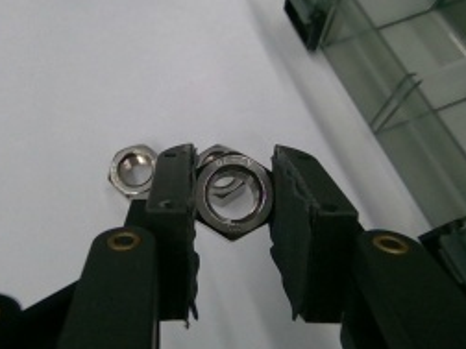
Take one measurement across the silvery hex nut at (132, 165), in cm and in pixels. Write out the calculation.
Physical size ≈ 2.2 cm
Opposite edges: (125, 197), (137, 145)
Size in the image = √((137 − 125)² + (197 − 145)²) = 53 px
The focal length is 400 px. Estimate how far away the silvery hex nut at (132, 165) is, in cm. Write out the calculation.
Distance = focal length × physical size / size in the image = 400 × 2.2 / 53 = 16.6 cm
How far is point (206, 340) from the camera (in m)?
0.140
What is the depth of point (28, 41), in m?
0.201
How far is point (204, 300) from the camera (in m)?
0.146
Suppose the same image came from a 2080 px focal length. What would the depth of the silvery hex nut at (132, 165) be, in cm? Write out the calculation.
Distance = focal length × physical size / size in the image = 2080 × 2.2 / 53 = 86.3 cm
